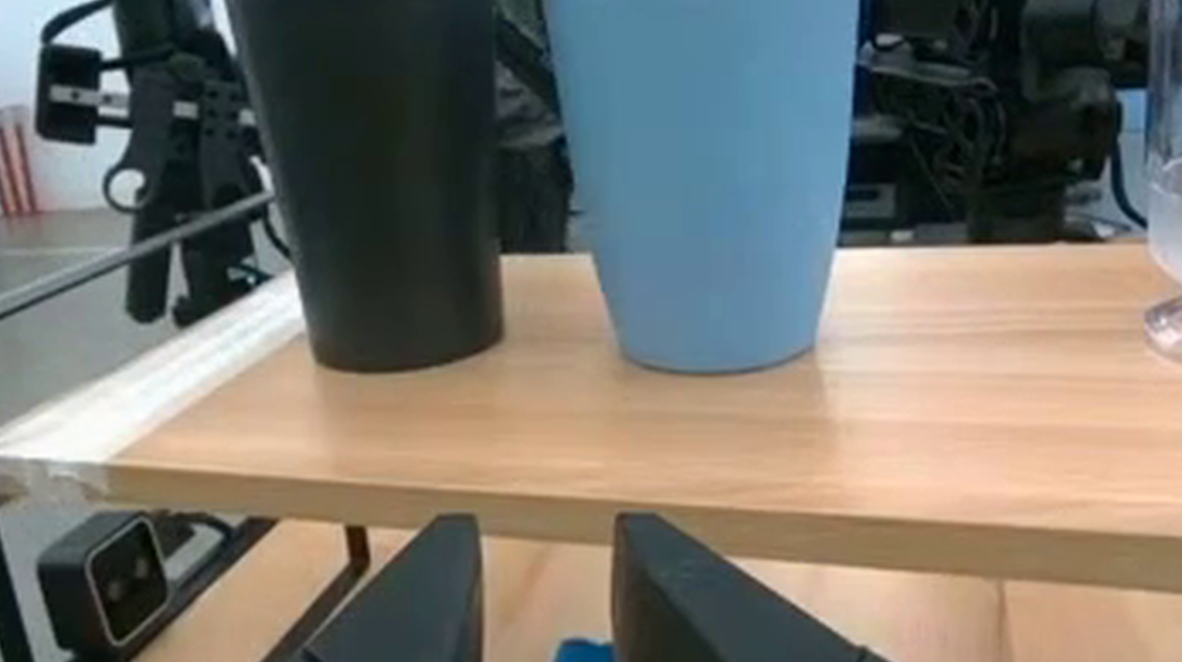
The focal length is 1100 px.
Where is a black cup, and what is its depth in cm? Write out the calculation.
Pixel: (365, 123)
Opposite edges: (264, 141), (495, 101)
Apparent span = √((495 − 264)² + (141 − 101)²) = 234 px
True span ≈ 6.3 cm
Depth = focal length × true span ÷ apparent span = 1100 × 6.3 ÷ 234 = 29.6 cm
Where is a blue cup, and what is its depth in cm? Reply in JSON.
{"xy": [714, 154], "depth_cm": 25.4}
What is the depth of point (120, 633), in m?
0.459
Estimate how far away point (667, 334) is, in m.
0.278
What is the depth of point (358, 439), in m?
0.269
